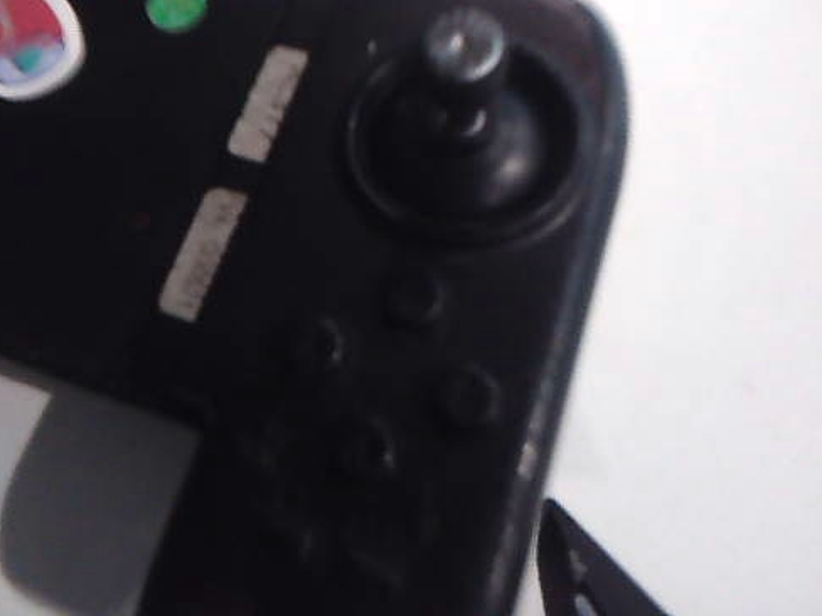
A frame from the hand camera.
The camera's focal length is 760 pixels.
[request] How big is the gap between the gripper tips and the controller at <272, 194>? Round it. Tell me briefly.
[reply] The controller at <272, 194> sits 4 centimeters from the gripper's fingertips.
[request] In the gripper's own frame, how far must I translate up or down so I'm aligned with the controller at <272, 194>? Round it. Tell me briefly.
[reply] Shift 3 centimeters up.
